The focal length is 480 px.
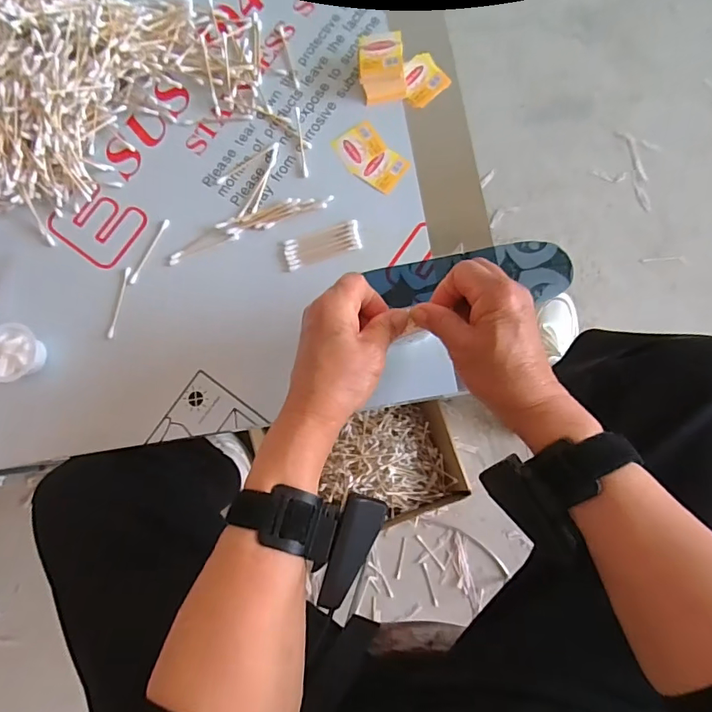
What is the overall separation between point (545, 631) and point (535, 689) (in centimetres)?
3.8

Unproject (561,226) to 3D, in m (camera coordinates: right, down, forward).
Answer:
(0.389, -0.245, 0.905)

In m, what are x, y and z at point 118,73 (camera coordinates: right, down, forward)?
(-0.230, -0.274, 0.463)

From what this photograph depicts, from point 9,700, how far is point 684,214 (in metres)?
1.586

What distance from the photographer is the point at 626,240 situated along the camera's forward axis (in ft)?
2.880

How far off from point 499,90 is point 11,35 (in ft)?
2.673

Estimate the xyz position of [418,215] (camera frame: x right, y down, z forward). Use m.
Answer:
(0.059, -0.132, 0.449)

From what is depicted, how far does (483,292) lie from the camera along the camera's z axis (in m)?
0.312

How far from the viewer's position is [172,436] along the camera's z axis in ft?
1.444

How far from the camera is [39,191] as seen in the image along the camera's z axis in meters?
0.469

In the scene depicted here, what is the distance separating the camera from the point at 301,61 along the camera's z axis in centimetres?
48.5

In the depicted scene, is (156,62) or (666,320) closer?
(156,62)

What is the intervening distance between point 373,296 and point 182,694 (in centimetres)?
26.2

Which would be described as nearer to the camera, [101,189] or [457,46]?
[101,189]

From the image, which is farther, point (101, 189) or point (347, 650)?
point (101, 189)

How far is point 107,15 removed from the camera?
459mm

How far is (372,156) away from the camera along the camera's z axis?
460 millimetres

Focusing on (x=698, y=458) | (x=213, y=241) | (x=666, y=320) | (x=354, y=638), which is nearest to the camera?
(x=698, y=458)

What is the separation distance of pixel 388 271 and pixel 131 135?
11.85 inches

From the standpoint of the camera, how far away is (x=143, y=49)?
1.546 ft

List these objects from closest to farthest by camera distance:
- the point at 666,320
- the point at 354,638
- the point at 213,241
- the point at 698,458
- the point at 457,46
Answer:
the point at 698,458 < the point at 354,638 < the point at 213,241 < the point at 666,320 < the point at 457,46

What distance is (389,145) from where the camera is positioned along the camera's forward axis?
0.461 metres

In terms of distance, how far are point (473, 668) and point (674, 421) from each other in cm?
24.6
